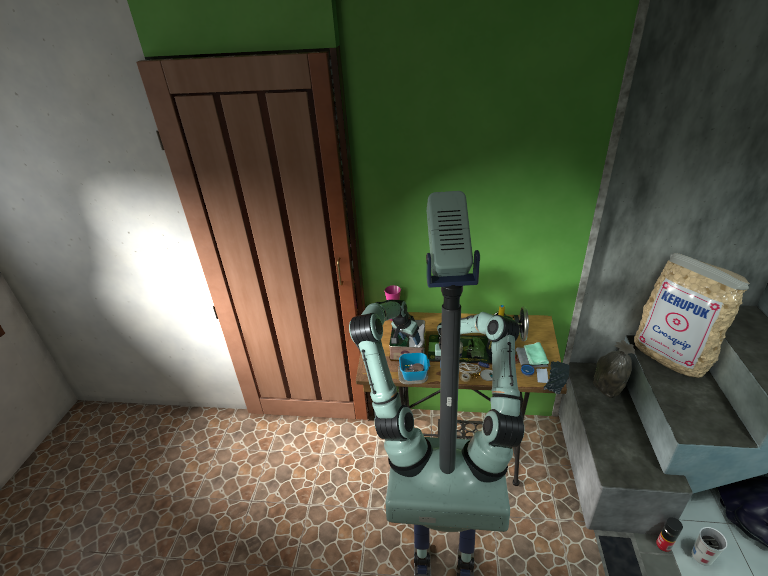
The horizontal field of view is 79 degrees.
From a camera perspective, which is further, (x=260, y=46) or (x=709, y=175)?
(x=709, y=175)

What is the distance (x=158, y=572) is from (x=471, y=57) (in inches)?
101.80

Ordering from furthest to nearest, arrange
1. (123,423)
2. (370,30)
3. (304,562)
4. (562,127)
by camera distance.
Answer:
(123,423), (304,562), (562,127), (370,30)

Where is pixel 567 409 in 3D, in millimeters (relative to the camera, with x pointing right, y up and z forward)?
(1008, -667, 2567)

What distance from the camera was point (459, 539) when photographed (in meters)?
1.975

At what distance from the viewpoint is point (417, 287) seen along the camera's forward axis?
2352mm

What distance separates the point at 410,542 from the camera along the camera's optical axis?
7.178 feet

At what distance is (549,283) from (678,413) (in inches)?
30.79

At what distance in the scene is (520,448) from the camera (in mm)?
2580

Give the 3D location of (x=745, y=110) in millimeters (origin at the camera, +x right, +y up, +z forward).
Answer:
(1421, 698, 1836)

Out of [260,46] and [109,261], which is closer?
[260,46]

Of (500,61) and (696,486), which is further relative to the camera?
(696,486)

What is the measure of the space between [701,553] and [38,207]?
11.191ft

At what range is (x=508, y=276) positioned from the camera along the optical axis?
88.79 inches

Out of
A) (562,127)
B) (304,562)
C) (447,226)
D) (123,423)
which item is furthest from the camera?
(123,423)

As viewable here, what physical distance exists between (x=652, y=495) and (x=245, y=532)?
6.125ft

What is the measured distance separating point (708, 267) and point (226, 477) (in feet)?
8.489

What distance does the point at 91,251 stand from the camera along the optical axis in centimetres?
237.6

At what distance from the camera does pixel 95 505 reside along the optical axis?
243.8 cm

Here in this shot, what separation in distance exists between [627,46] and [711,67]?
38.5 cm

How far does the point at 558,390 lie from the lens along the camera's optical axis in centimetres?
190.9

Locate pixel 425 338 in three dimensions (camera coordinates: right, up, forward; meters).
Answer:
(0.198, -0.241, 2.229)

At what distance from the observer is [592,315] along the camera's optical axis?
8.056 ft
